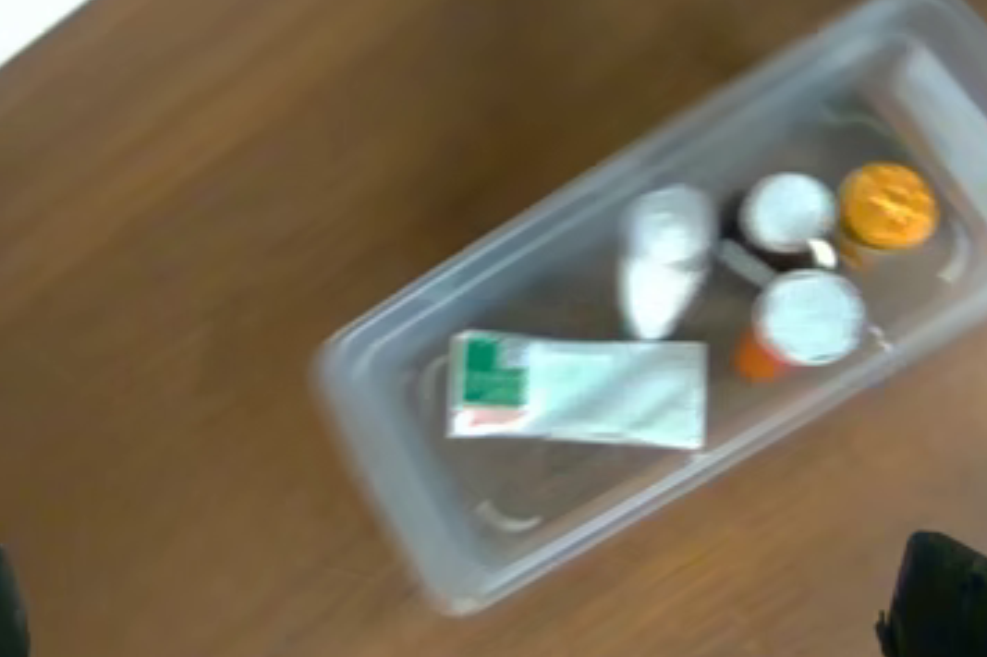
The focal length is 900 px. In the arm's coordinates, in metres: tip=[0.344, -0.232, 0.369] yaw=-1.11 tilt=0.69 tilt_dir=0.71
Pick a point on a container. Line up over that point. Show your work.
Container: pixel (980, 128)
Spot straight below the gripper: (610, 489)
Error right in the picture ≈ 0.170 m
Error up in the picture ≈ 0.161 m
Picture right, in the arm's axes = (cos(yaw), sin(yaw)) = (cos(-1.11), sin(-1.11)) = (0.445, -0.896)
Picture up, in the arm's axes = (-sin(yaw), cos(yaw)) = (0.896, 0.445)
Move = error right × picture right + error up × picture up = 0.170 × (0.445, -0.896) + 0.161 × (0.896, 0.445) = (0.220, -0.081) m
Goal = tip + move = (0.344, -0.232) + (0.220, -0.081) = (0.564, -0.313) m
Length of the move = √(0.220² + (-0.081)²) = 0.234 m
Lined up before the move (within 0.02 m)? 0.234 ≥ 0.02, so no
